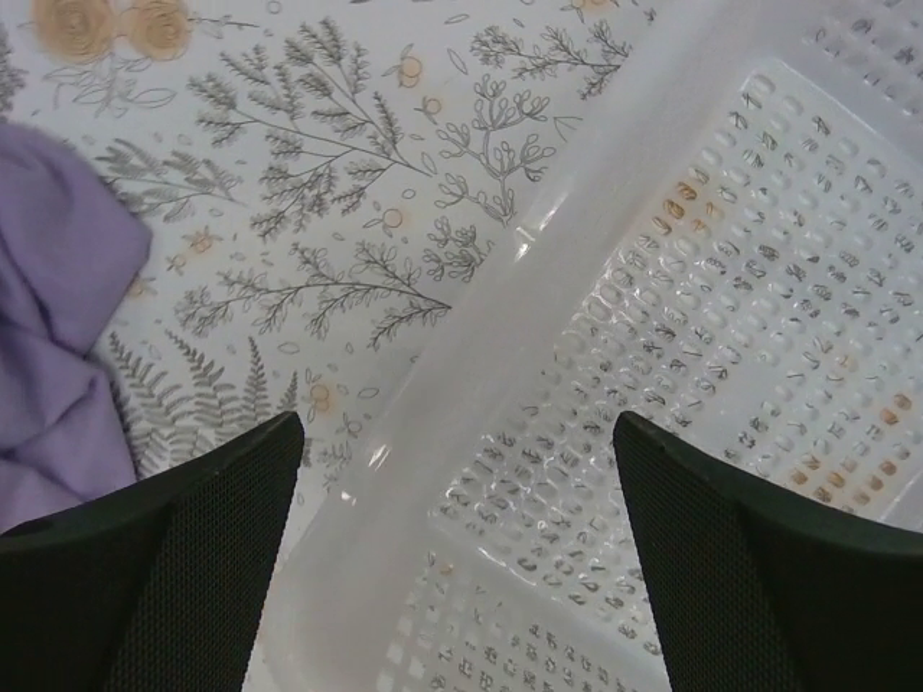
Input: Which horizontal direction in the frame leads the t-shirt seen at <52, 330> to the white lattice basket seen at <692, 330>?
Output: right
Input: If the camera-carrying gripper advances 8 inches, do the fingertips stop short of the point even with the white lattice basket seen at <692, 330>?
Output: no
